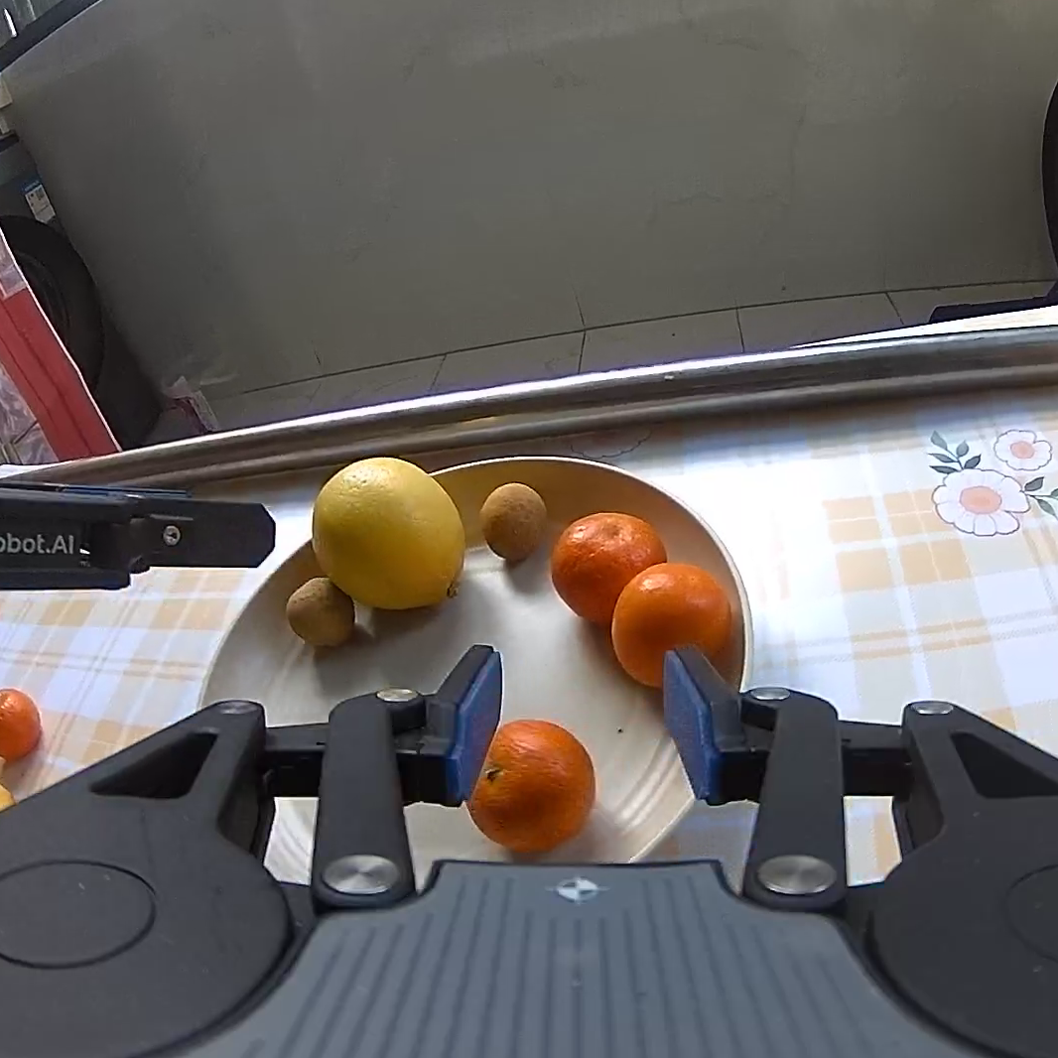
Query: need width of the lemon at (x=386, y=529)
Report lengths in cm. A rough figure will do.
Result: 6 cm
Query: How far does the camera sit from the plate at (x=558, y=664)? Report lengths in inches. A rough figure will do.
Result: 10 in
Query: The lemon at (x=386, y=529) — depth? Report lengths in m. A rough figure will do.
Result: 0.26 m
